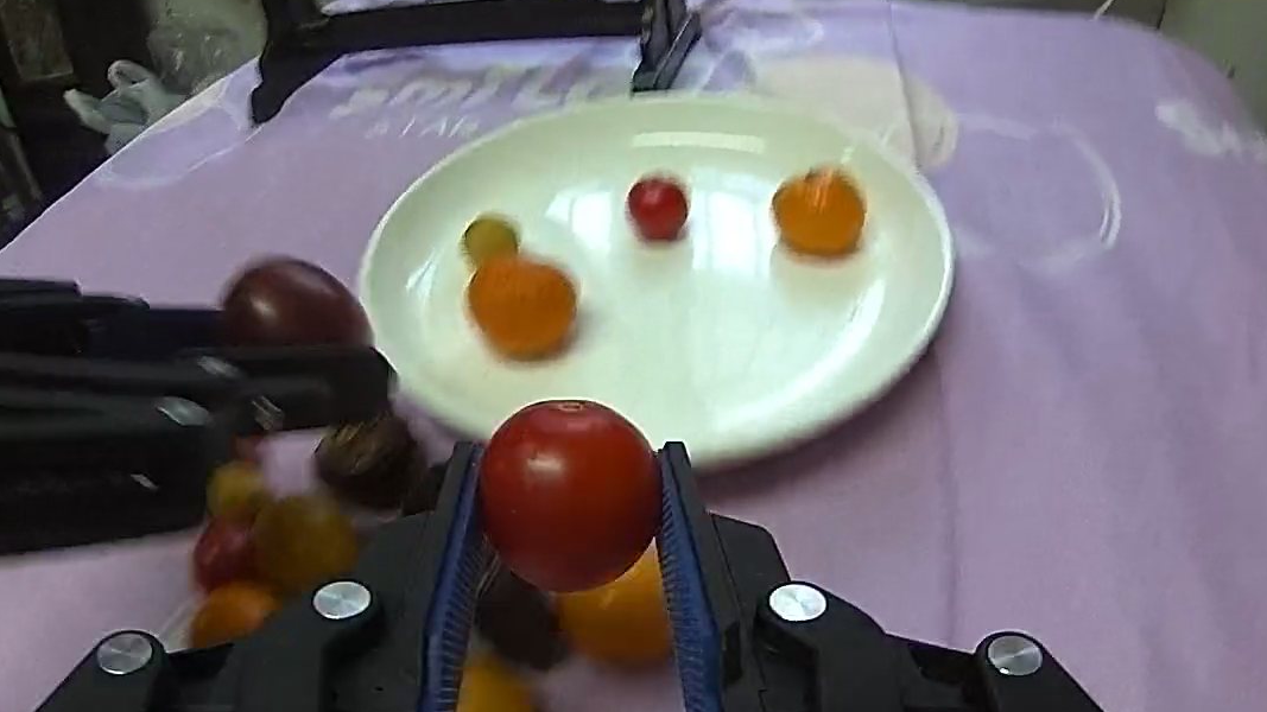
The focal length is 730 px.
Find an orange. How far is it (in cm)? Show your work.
Position in the image: (518, 298)
Edge pixels: (468, 306), (576, 306)
Size in pixels = 576 − 468 = 108 px
Real size ≈ 4.2 cm
Depth = focal length × real size ÷ size in pixels = 730 × 4.2 ÷ 108 = 28.4 cm
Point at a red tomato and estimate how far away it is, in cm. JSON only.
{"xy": [570, 480], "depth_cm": 10.5}
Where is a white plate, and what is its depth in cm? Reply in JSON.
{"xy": [735, 347], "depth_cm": 28.7}
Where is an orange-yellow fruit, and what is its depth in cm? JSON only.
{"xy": [616, 624], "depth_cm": 18.2}
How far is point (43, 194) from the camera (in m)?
1.649
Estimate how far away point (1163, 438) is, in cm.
20.4
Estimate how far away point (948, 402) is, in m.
0.247
